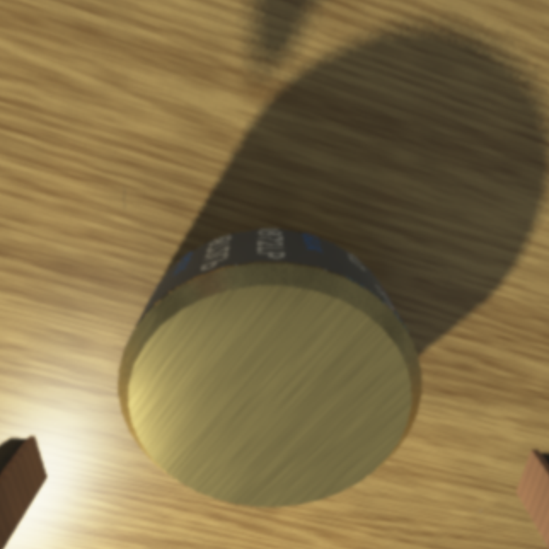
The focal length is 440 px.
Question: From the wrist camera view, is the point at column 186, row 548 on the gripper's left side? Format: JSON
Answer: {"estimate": true}

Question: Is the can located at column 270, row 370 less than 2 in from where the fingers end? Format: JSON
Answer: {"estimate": true}

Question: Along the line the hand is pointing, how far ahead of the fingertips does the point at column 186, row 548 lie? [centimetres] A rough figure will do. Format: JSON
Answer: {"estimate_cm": 6}

